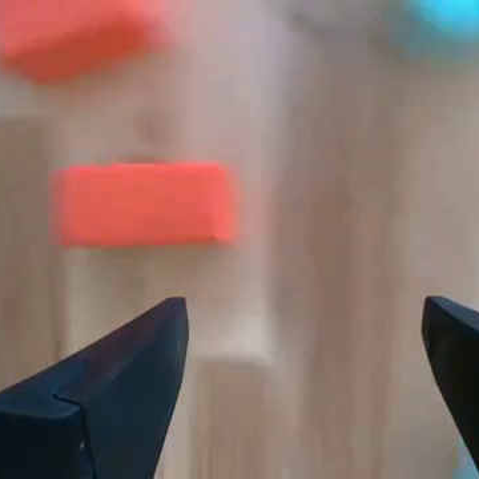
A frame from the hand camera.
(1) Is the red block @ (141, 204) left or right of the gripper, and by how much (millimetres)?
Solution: 59 mm left
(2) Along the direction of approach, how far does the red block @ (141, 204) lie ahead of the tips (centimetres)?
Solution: 6.1 cm
